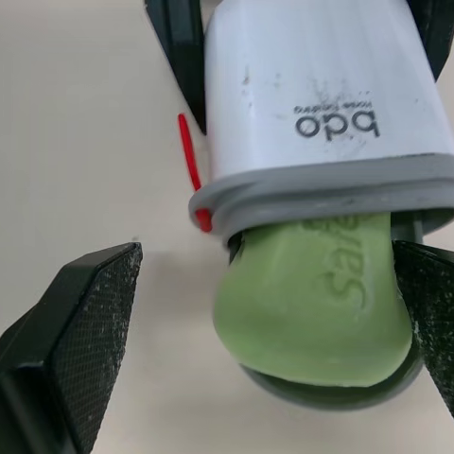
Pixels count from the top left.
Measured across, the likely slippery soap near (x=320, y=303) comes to 4 centimeters.
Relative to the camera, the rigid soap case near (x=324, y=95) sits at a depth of 9 centimeters.
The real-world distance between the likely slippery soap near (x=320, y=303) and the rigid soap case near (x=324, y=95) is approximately 5 centimeters.
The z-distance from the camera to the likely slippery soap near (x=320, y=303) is 8 centimeters.
